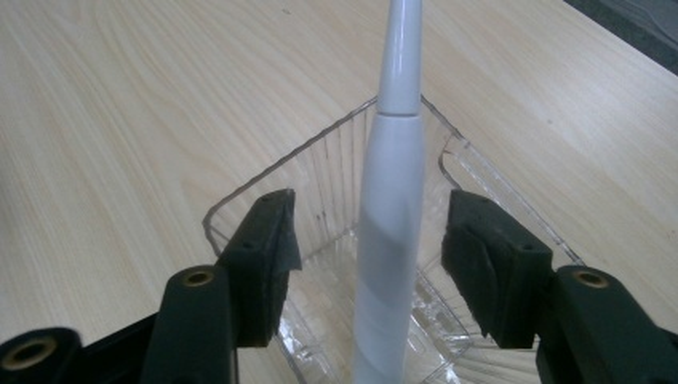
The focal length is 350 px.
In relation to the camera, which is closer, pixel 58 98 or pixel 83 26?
pixel 58 98

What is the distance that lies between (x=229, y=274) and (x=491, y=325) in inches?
2.30

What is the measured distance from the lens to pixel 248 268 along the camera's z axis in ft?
0.23

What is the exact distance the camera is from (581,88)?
0.27 meters

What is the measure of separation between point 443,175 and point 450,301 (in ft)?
0.34

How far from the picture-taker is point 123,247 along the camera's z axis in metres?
0.22

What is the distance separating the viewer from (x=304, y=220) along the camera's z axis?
17.2cm

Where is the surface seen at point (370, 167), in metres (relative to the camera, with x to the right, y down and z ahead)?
(0.011, -0.009, 0.121)

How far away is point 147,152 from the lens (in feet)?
0.82

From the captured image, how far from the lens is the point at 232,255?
0.232ft

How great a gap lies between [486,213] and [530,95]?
0.752ft

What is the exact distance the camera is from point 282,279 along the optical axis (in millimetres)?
83

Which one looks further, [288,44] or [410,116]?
[288,44]

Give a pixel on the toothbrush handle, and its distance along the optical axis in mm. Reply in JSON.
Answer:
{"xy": [392, 199], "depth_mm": 119}

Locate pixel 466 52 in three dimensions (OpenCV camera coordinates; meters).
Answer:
(0.106, -0.116, 0.287)

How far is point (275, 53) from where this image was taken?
0.28 m

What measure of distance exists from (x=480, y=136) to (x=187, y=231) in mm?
216

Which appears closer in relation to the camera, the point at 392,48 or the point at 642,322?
the point at 642,322
